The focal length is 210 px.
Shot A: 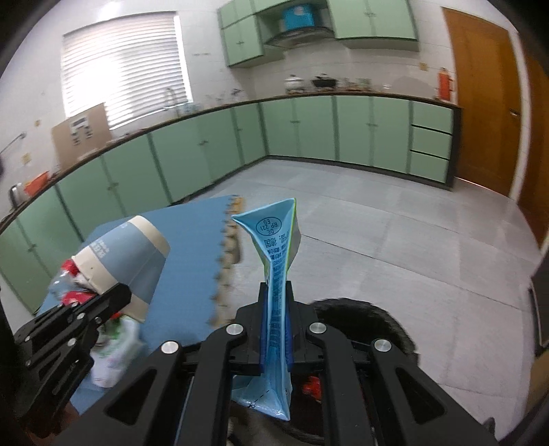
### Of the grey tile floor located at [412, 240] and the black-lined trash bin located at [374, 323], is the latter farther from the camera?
no

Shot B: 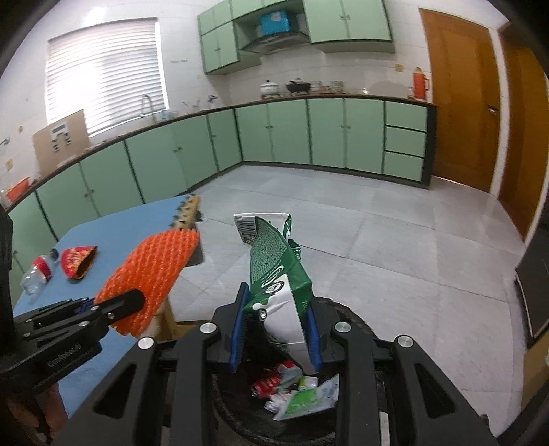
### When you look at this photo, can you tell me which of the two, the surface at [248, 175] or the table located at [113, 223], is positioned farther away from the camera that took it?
the surface at [248, 175]

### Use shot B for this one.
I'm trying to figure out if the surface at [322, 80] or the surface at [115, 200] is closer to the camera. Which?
the surface at [115, 200]

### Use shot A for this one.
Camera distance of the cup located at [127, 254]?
125 millimeters

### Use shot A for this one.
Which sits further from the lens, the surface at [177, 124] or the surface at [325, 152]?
the surface at [325, 152]

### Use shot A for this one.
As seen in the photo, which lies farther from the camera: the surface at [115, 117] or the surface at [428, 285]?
the surface at [115, 117]

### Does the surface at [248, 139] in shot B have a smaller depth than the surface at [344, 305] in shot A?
no

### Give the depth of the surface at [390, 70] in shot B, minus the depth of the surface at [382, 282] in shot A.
594 millimeters

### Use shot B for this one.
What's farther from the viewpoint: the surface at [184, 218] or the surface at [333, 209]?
the surface at [333, 209]

